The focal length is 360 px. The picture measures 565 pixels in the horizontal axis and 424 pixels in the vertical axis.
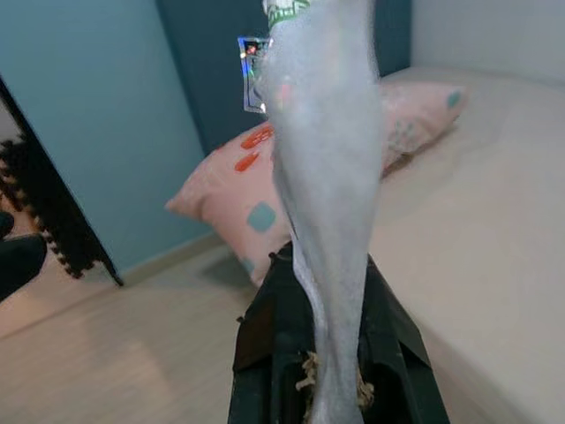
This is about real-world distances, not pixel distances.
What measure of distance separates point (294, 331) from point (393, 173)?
31.14 inches

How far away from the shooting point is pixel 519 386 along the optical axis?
413 millimetres

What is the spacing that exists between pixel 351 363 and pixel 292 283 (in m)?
0.018

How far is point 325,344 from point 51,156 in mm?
1175

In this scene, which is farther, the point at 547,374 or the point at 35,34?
the point at 35,34

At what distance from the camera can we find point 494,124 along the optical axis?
89.0 centimetres

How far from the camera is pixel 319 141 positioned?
65 millimetres

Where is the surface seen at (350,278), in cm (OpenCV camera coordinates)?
(1.2, 1.3, 6.7)

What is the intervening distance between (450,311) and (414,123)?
16.96 inches

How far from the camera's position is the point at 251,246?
0.644m

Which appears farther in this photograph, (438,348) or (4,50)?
(4,50)

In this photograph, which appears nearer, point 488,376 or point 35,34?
point 488,376

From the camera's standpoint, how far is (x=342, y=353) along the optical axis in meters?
0.064

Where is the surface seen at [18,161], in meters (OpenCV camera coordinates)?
(-0.823, -0.146, 1.097)

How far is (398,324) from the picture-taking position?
0.067 metres

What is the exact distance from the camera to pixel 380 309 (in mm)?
68

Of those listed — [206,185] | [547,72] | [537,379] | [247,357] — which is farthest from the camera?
[547,72]

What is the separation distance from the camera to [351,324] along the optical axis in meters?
0.066

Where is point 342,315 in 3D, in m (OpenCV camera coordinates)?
(0.011, 0.020, 0.066)

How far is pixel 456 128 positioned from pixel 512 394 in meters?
0.676

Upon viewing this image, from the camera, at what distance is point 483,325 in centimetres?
47.8

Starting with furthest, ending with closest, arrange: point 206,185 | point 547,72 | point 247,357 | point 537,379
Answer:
point 547,72
point 206,185
point 537,379
point 247,357

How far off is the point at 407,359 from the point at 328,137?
43 millimetres
